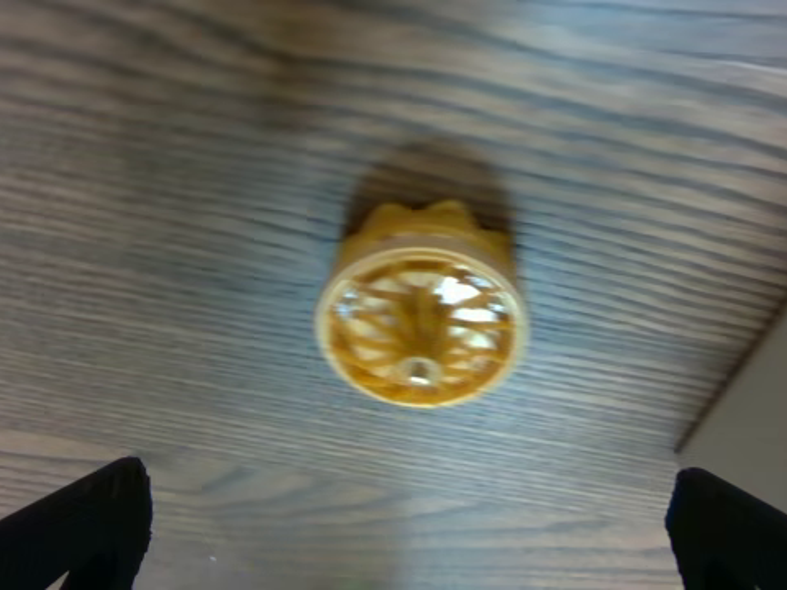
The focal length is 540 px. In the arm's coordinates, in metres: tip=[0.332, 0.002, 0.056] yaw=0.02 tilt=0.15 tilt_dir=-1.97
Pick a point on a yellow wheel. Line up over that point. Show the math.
Yellow wheel: pixel (420, 310)
Where the gripper would land: (418, 375)
Offset right in the picture: about -0.001 m
Offset up in the picture: about 0.010 m
Picture right, in the arm's axes = (cos(yaw), sin(yaw)) = (cos(0.02), sin(0.02)) = (1.000, 0.020)
Picture up, in the arm's axes = (-sin(yaw), cos(yaw)) = (-0.020, 1.000)
Move = offset right * picture right + offset up * picture up = -0.001 * (1.000, 0.020) + 0.010 * (-0.020, 1.000) = (-0.001, 0.010) m
Goal = tip + move = (0.332, 0.002) + (-0.001, 0.010) = (0.331, 0.012) m
Distance to move = sqrt((-0.001)^2 + 0.010^2) = 0.010 m
Lined up before moving (within 0.02 m)? 0.010 < 0.02, so yes
